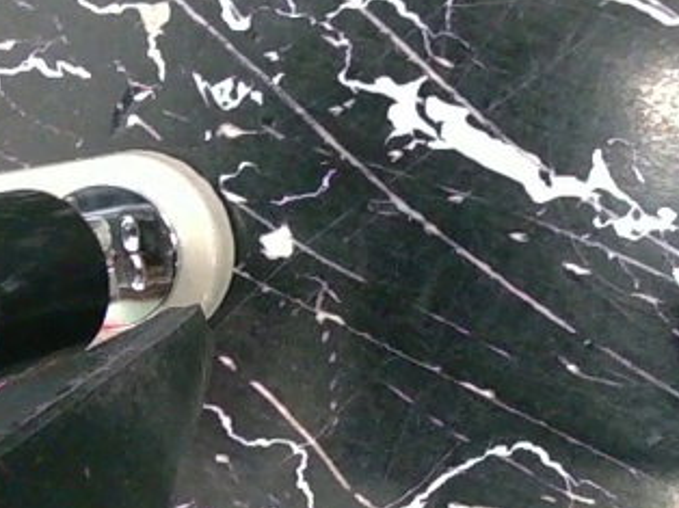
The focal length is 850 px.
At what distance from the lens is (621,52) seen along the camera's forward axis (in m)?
0.144

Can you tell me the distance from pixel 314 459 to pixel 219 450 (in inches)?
0.78

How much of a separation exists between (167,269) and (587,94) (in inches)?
3.25

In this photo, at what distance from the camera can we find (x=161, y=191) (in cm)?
16.2

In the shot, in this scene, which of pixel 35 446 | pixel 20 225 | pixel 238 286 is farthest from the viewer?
pixel 238 286

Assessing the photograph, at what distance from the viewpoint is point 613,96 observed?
14.6cm

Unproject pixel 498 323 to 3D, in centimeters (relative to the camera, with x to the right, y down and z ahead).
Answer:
(3.0, 1.3, 15.8)

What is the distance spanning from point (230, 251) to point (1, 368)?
55 millimetres

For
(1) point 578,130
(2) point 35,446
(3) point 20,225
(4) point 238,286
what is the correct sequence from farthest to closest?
(4) point 238,286, (1) point 578,130, (3) point 20,225, (2) point 35,446

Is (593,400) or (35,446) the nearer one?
(35,446)

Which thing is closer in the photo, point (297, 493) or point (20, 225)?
point (20, 225)

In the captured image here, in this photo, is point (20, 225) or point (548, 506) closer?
point (20, 225)

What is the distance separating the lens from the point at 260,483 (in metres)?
0.176

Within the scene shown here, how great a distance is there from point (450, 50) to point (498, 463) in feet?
0.260

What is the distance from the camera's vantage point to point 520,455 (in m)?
0.161

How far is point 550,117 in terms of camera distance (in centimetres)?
14.9

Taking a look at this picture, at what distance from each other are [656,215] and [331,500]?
0.279ft

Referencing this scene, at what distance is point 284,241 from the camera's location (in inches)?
6.54

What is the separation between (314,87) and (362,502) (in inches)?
3.23

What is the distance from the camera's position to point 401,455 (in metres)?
0.167

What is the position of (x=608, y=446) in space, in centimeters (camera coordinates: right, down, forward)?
(5.1, 3.7, 15.6)

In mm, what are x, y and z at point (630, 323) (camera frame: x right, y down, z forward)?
(54, 13, 152)

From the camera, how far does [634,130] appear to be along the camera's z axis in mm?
146
